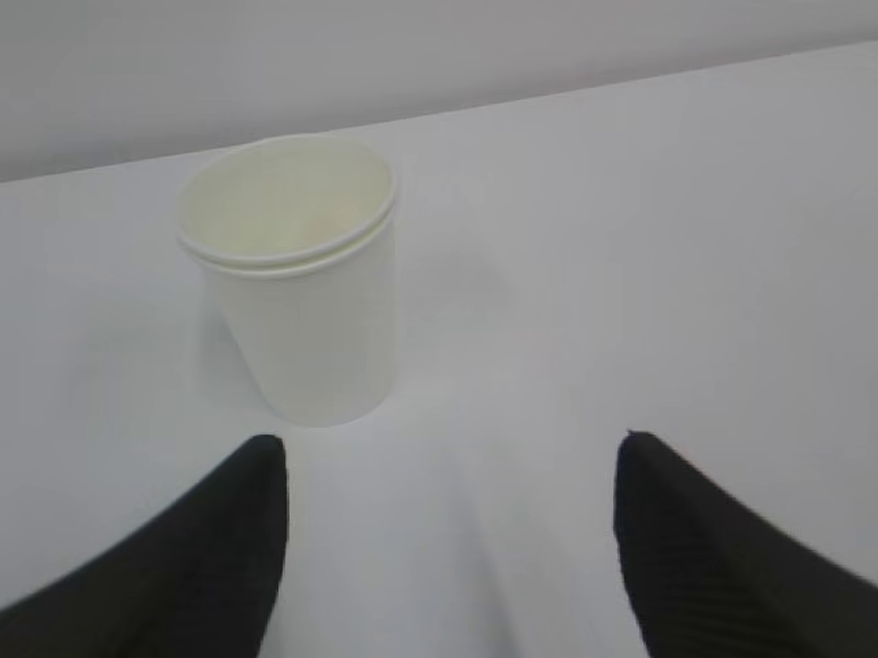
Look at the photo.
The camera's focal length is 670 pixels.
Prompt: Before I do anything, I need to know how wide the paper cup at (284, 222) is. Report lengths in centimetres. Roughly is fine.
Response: 6 cm.

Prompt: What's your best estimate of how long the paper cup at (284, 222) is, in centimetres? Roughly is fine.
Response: 10 cm.

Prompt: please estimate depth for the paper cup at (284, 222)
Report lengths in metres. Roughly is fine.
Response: 0.25 m.

